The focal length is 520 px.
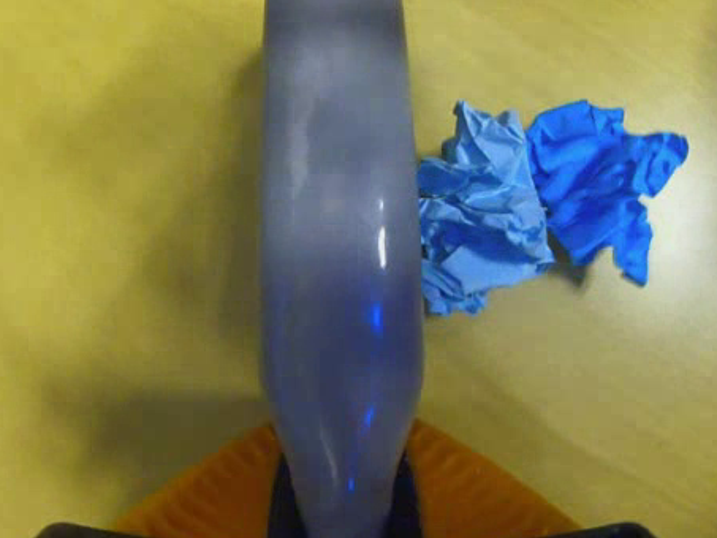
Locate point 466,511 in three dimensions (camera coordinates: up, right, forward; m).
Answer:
(-0.061, 0.023, 0.098)

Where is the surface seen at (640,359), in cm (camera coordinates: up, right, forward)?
(-3.7, 9.2, 14.7)

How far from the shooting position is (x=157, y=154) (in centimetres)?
16.2

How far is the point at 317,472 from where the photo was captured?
0.341 feet

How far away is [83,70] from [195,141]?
6.7cm

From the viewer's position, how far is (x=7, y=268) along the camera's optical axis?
0.170 m

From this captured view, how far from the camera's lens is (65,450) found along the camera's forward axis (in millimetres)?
170

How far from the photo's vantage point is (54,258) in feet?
0.549

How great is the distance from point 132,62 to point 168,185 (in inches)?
2.35

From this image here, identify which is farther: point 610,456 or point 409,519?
point 610,456

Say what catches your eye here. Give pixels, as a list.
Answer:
- blue trash (543, 201)

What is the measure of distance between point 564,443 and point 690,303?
0.221 ft

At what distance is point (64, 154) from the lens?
16.6 cm

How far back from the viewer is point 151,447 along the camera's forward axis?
16.5cm

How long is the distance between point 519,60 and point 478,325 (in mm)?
99

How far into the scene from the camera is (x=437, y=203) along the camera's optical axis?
125mm

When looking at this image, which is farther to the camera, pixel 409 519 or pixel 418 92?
pixel 418 92
